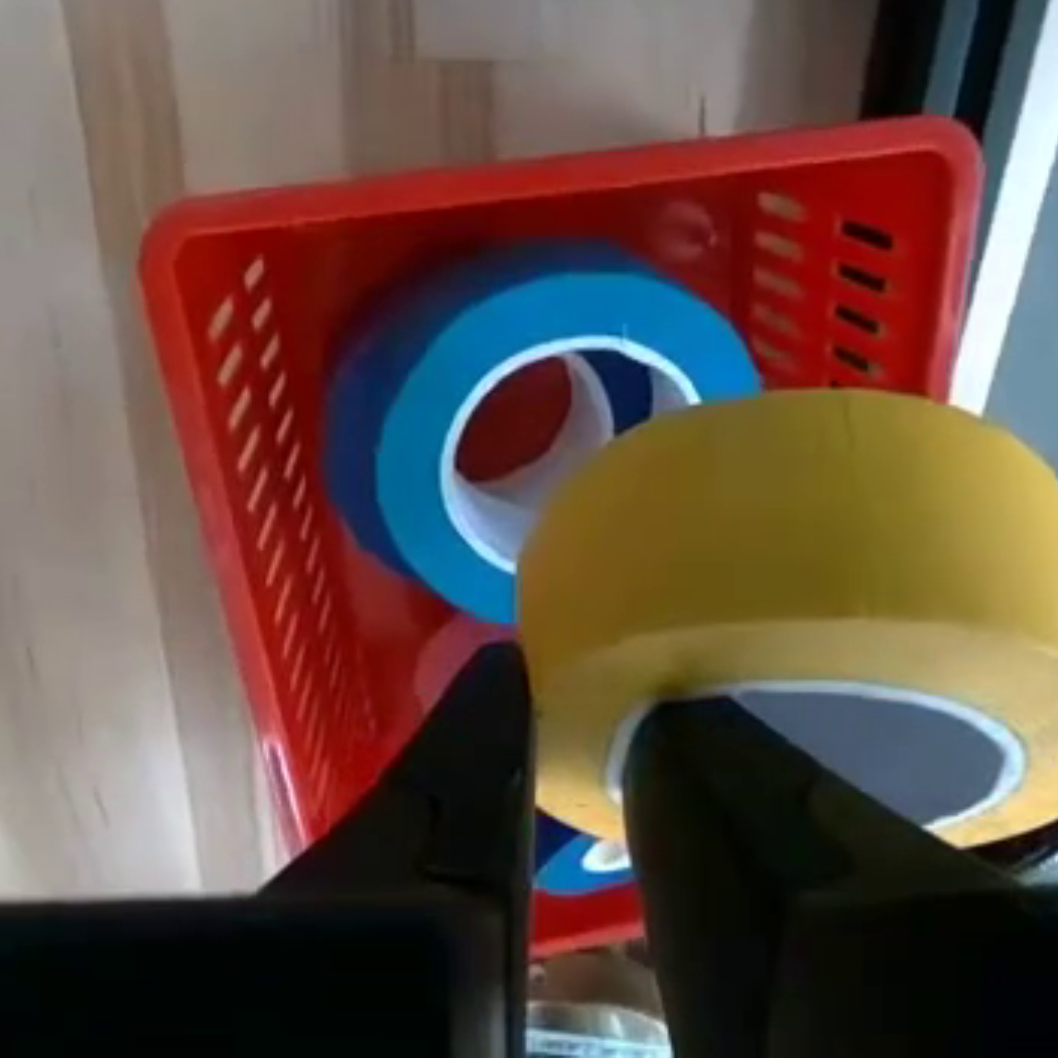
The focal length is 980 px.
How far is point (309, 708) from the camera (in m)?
0.168
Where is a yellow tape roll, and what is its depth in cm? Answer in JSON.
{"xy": [808, 554], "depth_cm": 8.0}
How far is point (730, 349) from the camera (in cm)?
14.4
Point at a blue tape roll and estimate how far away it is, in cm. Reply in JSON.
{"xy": [551, 300], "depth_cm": 13.6}
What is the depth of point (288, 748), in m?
0.159
